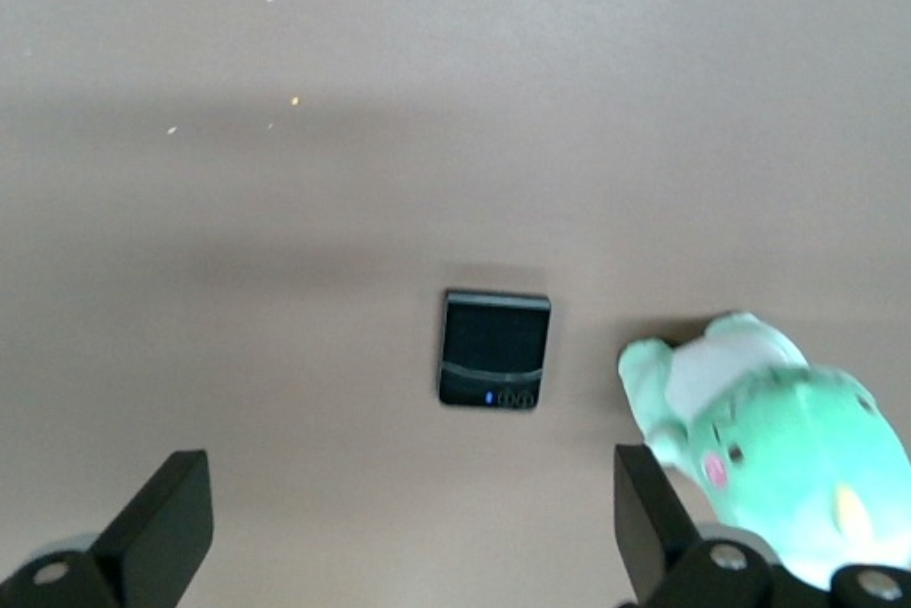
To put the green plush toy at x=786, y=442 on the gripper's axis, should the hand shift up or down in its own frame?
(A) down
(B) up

(A) down

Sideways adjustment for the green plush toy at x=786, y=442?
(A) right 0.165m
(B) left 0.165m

(A) right 0.165m

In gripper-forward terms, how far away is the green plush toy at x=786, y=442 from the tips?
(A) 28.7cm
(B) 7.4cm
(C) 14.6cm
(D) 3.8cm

(C) 14.6cm

